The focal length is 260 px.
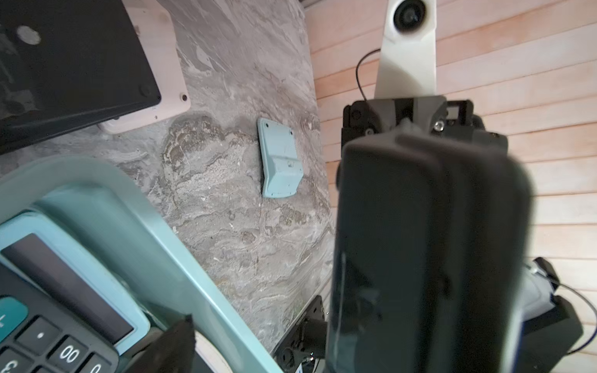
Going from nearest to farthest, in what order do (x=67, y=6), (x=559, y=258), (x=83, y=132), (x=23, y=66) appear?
(x=23, y=66)
(x=67, y=6)
(x=83, y=132)
(x=559, y=258)

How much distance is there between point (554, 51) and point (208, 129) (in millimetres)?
713

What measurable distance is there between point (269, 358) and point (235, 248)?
0.641ft

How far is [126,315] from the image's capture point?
0.630ft

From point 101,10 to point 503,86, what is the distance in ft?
2.45

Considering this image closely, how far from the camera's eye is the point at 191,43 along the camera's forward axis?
1.204ft

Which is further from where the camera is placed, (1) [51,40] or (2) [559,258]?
(2) [559,258]

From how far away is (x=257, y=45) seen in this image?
50.4cm

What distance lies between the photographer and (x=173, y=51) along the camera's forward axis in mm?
314

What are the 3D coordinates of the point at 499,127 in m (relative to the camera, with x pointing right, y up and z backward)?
(0.475, 0.132, -0.617)

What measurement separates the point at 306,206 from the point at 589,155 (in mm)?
612

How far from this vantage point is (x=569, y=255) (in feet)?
2.02

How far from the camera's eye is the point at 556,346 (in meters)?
0.31

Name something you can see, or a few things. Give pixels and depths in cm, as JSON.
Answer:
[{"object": "tub", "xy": [208, 285], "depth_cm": 19.1}, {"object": "black face-down calculator", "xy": [31, 40], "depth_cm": 18.4}]

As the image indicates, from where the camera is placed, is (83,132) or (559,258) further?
(559,258)

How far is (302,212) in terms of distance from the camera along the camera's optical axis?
2.007 ft

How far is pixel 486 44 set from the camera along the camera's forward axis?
1.936ft

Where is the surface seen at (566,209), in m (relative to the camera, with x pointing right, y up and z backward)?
(0.604, -0.047, -0.596)
